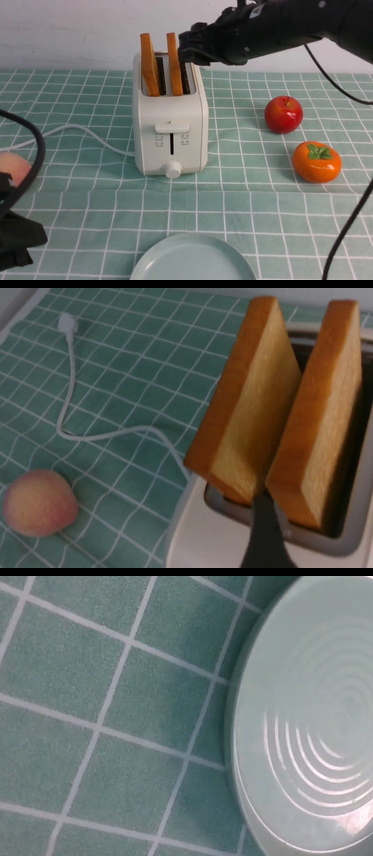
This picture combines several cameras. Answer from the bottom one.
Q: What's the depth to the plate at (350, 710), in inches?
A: It's 13.8 inches away.
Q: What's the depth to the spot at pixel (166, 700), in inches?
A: It's 12.0 inches away.
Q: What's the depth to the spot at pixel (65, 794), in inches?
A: It's 11.3 inches away.
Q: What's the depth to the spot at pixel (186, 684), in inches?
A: It's 12.2 inches away.
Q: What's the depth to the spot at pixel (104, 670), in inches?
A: It's 11.3 inches away.
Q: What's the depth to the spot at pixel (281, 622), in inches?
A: It's 12.6 inches away.
